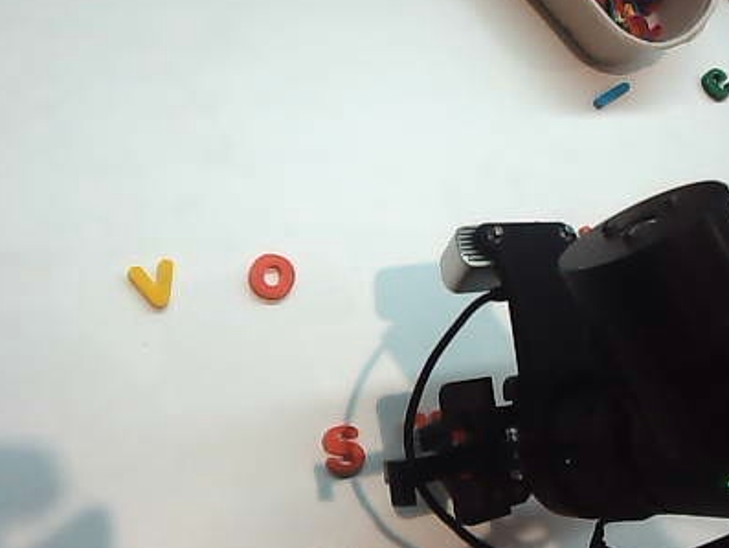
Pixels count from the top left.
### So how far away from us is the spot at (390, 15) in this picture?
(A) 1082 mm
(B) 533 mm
B

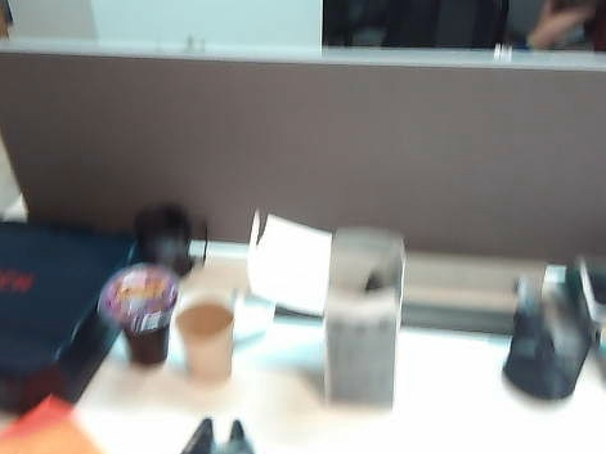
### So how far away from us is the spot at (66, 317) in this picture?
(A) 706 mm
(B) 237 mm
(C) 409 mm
A

